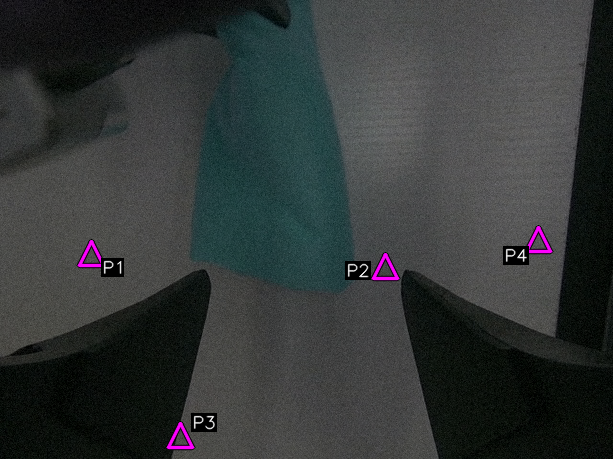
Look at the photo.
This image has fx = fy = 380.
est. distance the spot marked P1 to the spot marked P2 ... 0.23 m.
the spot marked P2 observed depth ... 0.26 m.
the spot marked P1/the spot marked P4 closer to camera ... The spot marked P4.
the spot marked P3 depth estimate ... 0.31 m.
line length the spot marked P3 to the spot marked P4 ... 0.31 m.
